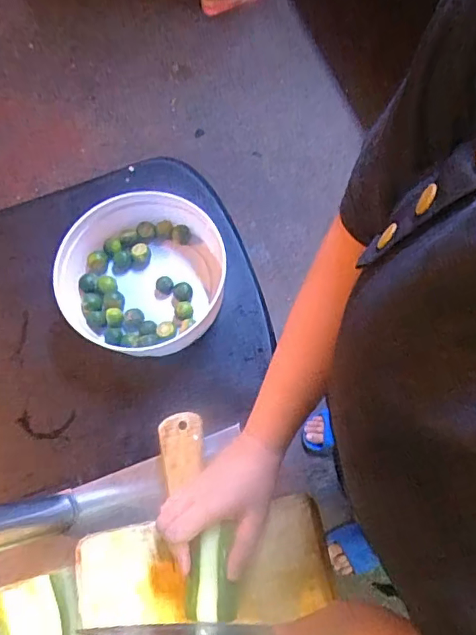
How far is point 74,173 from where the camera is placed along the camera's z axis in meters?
1.729

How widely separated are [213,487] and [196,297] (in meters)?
0.285

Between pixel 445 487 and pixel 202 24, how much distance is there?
2227mm

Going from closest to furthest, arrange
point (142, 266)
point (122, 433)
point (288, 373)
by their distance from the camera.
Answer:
point (288, 373) < point (122, 433) < point (142, 266)

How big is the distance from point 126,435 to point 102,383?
7.5cm

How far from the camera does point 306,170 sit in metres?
1.662

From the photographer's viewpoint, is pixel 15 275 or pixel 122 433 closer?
pixel 122 433

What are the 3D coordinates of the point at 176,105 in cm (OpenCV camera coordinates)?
(-21.1, -73.0, 175.0)

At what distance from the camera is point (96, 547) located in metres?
0.489

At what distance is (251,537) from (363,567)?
2.901 ft

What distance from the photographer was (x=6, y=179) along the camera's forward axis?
1.624m

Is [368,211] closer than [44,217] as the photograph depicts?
Yes

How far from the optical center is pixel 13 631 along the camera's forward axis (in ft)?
1.504

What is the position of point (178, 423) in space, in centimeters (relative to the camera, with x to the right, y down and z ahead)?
(-6.3, 11.2, 52.7)

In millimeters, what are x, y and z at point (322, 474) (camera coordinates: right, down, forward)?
(223, 416, 1298)

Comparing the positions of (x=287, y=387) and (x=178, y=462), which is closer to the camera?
(x=287, y=387)

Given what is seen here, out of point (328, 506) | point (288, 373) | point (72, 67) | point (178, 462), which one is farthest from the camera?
point (72, 67)

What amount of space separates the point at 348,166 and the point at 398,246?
1495mm

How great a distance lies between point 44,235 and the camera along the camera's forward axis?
732mm

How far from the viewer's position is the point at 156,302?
0.685m

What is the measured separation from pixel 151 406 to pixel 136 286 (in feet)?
0.559

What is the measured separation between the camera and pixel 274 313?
4.603 feet

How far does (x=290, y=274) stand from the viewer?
1494 millimetres
